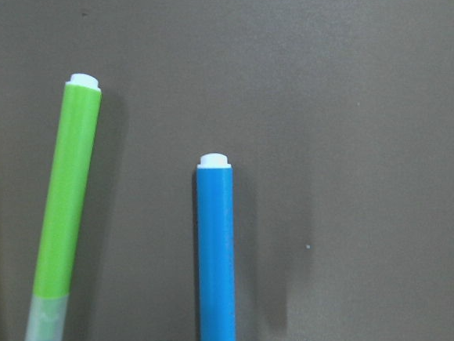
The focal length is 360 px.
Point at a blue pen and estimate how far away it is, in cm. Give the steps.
Pixel: (214, 172)
Endpoints: (199, 252), (232, 252)
Size in pixels = 232 - 199 = 33 px
Physical size: about 1.5 cm
Depth = focal length * physical size / size in pixels = 360 * 1.5 / 33 = 16.4 cm
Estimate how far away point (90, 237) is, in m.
0.167
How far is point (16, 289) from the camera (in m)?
0.166
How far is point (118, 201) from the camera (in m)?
0.167
